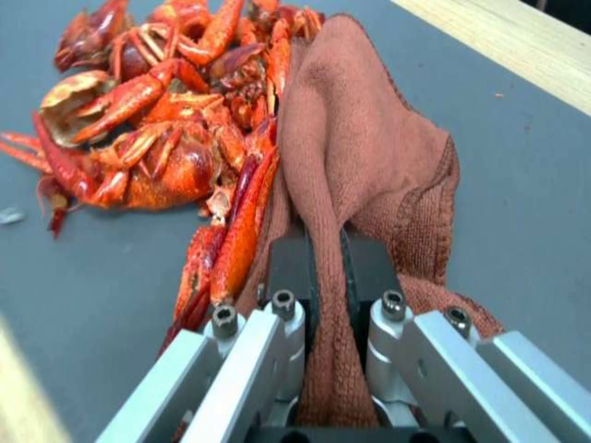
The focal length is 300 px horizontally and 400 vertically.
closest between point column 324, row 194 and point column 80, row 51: point column 324, row 194
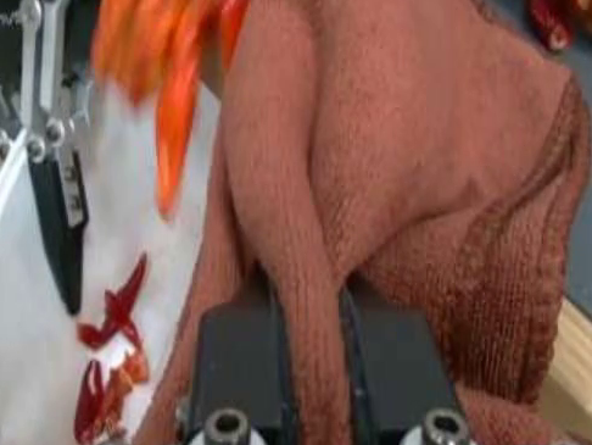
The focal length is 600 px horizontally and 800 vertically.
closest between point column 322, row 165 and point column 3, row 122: point column 322, row 165
